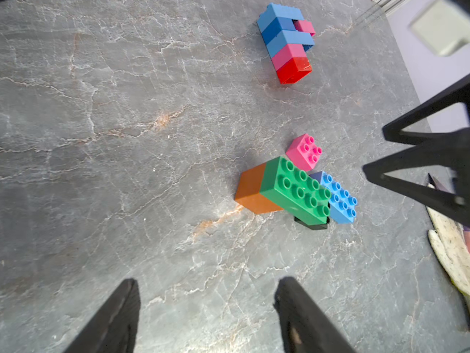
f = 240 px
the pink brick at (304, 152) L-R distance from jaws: right 11.9 cm
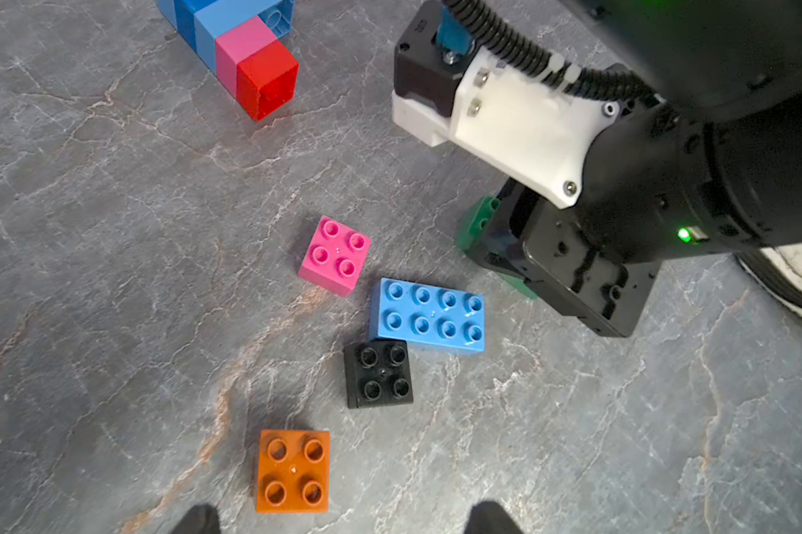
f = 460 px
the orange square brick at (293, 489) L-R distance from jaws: left 1.9 cm
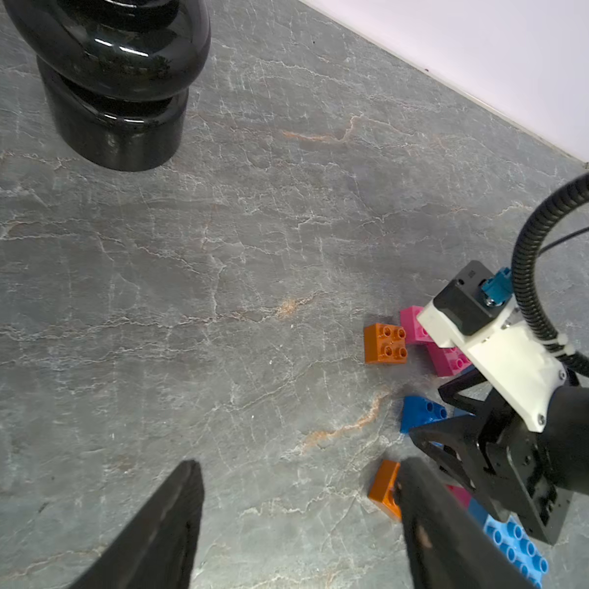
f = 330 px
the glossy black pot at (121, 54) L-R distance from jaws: left 9.2 cm
